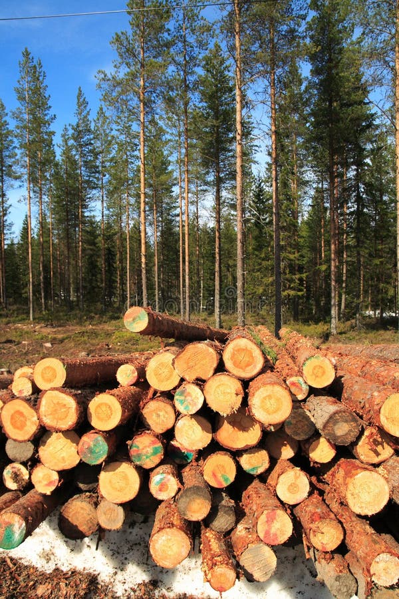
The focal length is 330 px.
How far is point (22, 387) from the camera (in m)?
4.328
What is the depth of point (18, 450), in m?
3.992
